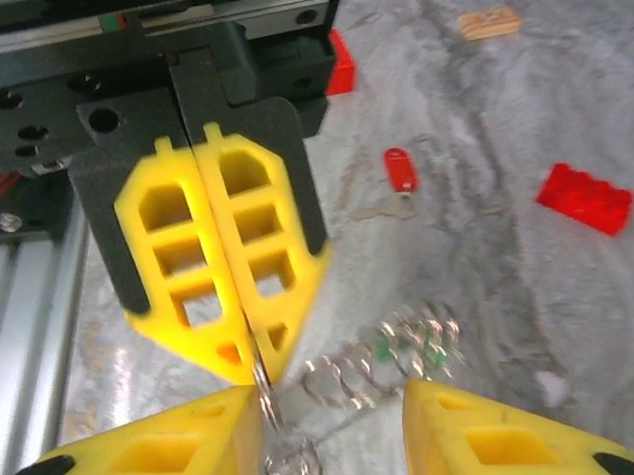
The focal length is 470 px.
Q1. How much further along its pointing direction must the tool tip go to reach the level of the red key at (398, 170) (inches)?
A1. The forward distance from the fingertips along the gripper's axis to the red key at (398, 170) is 11.7 in.

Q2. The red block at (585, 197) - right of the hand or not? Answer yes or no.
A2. yes

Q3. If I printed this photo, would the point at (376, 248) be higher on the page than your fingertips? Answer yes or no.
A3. Yes.

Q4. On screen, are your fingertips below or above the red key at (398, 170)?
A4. In the frame, the fingertips are below the red key at (398, 170).

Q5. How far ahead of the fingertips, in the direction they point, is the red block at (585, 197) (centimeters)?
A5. Only counting the approach direction, the red block at (585, 197) is forward of the fingertip plane by 25.5 cm.

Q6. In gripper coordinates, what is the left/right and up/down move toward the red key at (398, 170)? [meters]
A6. In the tool frame, pointing the fingers straight at the red key at (398, 170) calls for a shift of 0.058 m right and 0.049 m down.

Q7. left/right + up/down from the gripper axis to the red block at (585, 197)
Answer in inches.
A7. To center the red block at (585, 197) on the tool axis, the gripper moves 7.6 in right and 2.2 in down.

